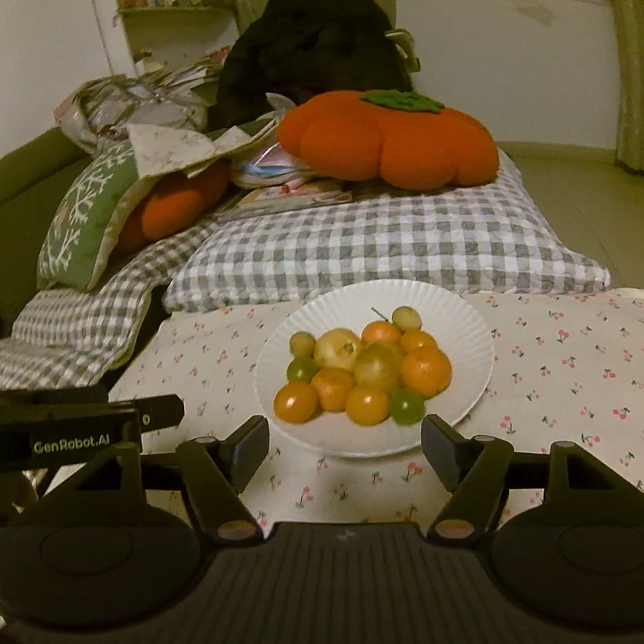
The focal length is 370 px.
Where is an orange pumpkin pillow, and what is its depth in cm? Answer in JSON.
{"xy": [406, 139], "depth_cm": 44.9}
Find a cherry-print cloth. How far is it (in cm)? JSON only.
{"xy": [640, 381], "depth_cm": 26.6}
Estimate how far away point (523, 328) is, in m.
0.353
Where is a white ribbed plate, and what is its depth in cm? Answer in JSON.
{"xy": [461, 334], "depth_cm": 32.2}
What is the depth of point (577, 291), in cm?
37.9
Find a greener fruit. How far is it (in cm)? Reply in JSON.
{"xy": [406, 405], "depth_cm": 25.9}
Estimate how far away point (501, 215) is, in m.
0.416
